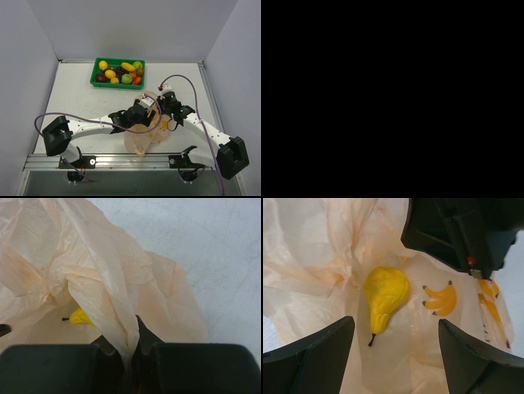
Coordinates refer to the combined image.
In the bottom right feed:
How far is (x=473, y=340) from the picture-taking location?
0.310 feet

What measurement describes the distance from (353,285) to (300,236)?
0.362ft

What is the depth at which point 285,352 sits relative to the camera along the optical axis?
8.0cm

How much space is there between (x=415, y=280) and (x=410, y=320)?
61mm

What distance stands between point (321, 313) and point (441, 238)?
20.5cm

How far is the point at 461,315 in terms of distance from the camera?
0.904 ft

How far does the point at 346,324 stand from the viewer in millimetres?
134

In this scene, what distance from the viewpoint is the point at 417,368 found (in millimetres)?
264

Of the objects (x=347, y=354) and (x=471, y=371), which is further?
(x=347, y=354)

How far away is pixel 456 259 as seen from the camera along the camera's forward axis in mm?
140

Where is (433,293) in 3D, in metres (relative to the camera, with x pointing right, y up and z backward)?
(0.060, 0.004, -0.283)

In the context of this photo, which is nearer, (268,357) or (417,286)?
(268,357)

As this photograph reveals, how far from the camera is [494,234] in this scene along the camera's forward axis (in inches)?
3.62

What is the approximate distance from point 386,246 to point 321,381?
7.90 inches

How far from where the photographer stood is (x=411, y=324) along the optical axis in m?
0.28

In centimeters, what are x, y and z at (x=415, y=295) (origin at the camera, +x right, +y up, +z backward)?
(3.3, 0.1, -28.3)

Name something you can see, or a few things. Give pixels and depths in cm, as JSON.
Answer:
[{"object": "plastic bag", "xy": [306, 255], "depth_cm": 28.0}, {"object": "yellow pear", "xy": [386, 294], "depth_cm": 25.3}]

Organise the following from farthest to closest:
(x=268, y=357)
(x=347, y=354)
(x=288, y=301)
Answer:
(x=288, y=301) > (x=347, y=354) > (x=268, y=357)
